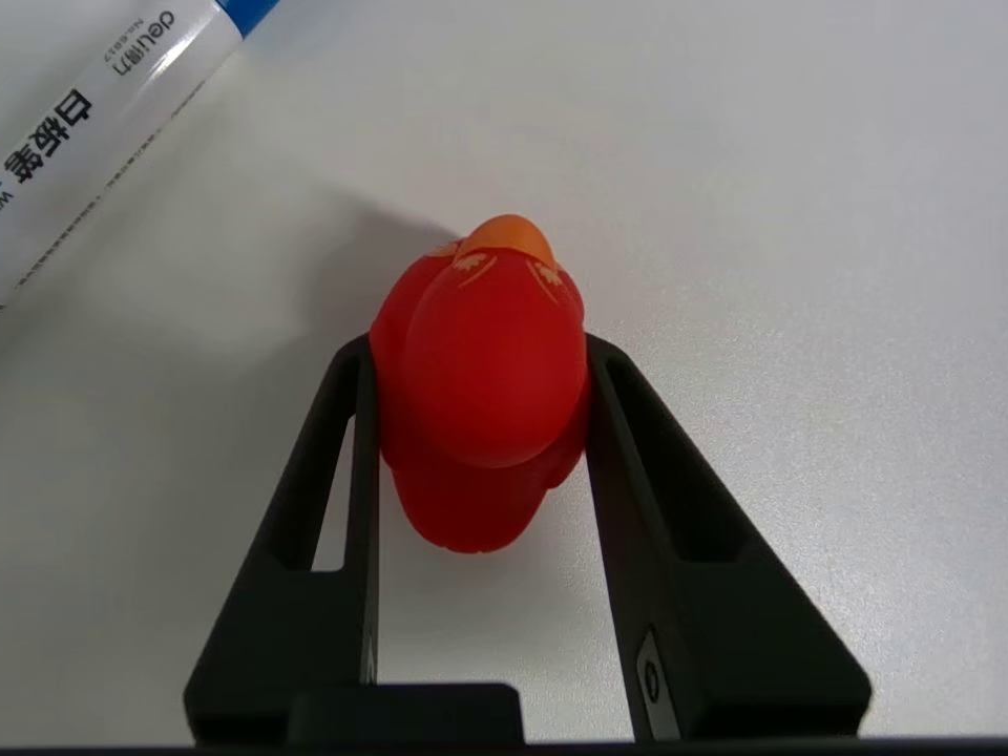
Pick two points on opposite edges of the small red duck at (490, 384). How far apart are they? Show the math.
Actual size: about 3.2 cm
Endpoints: (380, 397), (587, 374)
Size in the image = sqrt((587 - 380)^2 + (397 - 374)^2) = 208 px
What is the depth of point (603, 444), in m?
0.099
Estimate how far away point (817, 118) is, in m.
0.135
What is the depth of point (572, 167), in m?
0.135
